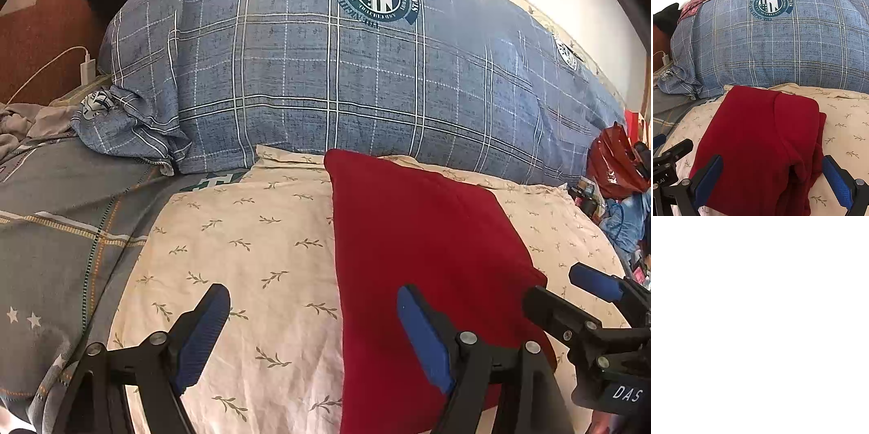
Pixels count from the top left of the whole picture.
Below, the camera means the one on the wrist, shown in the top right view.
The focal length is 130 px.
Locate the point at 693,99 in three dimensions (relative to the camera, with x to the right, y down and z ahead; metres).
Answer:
(-0.287, -0.040, 0.479)

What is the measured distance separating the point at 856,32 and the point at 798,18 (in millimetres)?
201

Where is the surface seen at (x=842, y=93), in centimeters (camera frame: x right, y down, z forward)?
(25.4, -5.0, 33.3)

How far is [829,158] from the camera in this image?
0.089m

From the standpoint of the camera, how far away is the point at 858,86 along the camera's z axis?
12.99 inches

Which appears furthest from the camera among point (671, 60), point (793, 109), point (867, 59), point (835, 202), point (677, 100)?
point (671, 60)

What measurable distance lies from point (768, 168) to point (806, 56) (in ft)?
1.146

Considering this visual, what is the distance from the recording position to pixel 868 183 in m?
0.115

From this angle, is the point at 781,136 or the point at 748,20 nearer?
the point at 781,136

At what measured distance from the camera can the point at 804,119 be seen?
0.623 ft

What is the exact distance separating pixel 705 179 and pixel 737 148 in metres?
0.091

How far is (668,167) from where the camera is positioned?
0.084 meters

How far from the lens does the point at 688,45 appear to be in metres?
0.427

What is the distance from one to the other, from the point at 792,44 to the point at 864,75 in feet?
0.869

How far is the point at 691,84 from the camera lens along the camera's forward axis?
464 mm

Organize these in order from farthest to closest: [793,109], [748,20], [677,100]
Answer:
[677,100] > [748,20] > [793,109]

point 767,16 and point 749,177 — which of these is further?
point 767,16

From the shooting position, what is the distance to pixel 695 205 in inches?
1.85

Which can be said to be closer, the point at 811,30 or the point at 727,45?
the point at 811,30

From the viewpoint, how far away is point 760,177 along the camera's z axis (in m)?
0.124

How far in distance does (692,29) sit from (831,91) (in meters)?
0.613

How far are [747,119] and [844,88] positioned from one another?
1.155ft

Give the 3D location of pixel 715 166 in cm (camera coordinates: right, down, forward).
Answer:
(-3.7, 4.5, 8.9)
